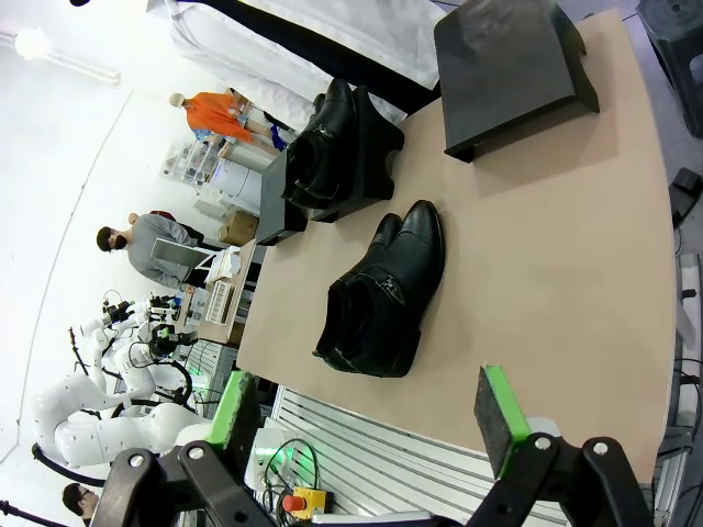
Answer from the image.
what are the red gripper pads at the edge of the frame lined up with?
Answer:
The gripper pads are green, not red.
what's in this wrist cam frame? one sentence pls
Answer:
A sideways view of a robotics lab, with a gripper in front of a tan table that holds black footwear and dark stands, and people and white robot arms in the background.
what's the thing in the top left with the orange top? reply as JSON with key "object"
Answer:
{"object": "person"}
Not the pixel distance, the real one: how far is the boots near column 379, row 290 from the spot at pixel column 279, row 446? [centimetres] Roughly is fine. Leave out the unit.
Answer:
73
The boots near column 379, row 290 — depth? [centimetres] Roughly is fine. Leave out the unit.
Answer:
53
